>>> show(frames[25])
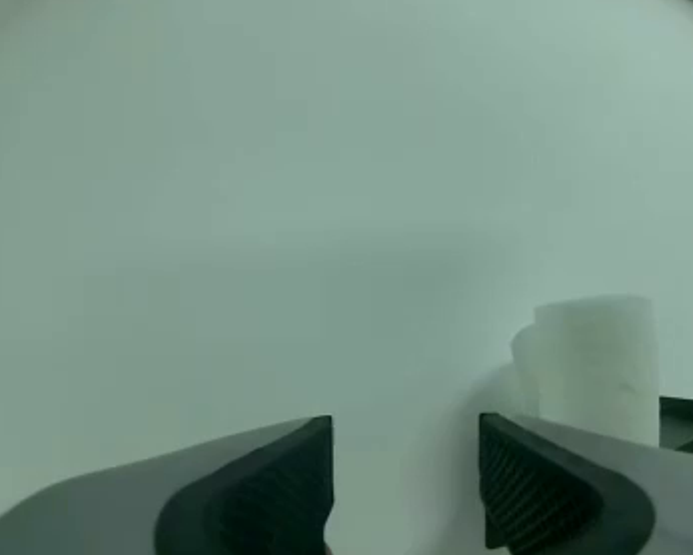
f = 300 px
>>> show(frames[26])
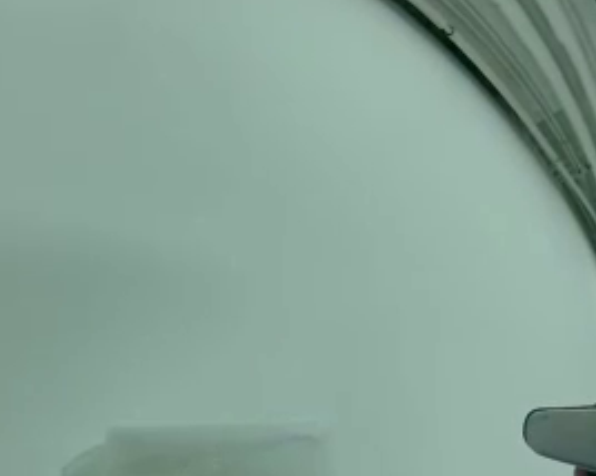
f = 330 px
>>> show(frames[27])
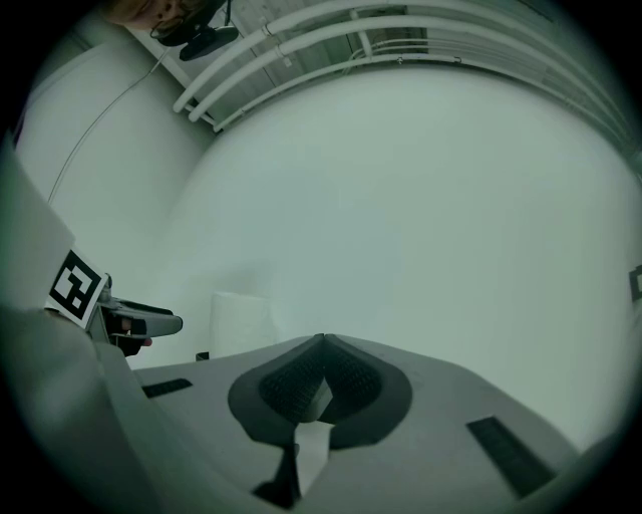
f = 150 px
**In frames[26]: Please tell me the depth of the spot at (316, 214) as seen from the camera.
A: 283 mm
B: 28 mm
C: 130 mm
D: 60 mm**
A: 283 mm

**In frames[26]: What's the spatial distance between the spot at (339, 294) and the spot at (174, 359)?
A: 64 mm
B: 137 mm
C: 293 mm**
B: 137 mm

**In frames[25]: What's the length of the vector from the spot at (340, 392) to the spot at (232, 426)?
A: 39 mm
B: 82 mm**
B: 82 mm

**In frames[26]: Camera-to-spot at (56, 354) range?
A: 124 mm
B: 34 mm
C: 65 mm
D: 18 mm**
A: 124 mm

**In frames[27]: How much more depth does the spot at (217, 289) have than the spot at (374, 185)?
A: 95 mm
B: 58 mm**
B: 58 mm

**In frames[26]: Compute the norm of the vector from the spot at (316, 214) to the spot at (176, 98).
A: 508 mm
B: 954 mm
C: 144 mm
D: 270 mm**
C: 144 mm

